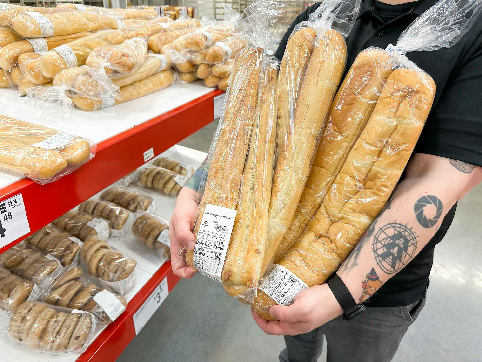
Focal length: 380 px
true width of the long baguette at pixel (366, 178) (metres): 0.091
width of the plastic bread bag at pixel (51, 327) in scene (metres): 0.115
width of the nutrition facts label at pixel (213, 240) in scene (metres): 0.052
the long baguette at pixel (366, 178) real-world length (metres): 0.483
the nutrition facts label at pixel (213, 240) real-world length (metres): 0.116
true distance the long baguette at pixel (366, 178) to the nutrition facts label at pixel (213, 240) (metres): 0.274
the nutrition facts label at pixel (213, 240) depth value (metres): 0.613
